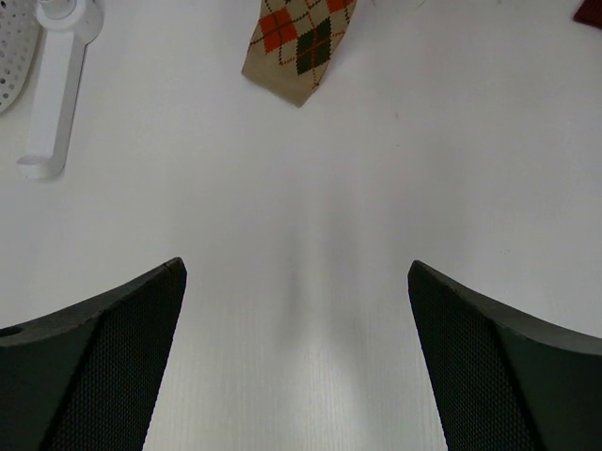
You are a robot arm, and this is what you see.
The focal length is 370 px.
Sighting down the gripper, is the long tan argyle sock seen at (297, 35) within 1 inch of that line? Yes
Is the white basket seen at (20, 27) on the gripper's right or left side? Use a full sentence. From the hand's current position, the white basket seen at (20, 27) is to the left.
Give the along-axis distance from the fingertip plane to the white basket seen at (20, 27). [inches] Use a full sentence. Depth-wise, along the approach, the white basket seen at (20, 27) lies in front of the fingers by 12.3 inches.
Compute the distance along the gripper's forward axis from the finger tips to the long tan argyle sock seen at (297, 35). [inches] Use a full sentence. To be level with the long tan argyle sock seen at (297, 35), the gripper must still advance 9.8 inches.
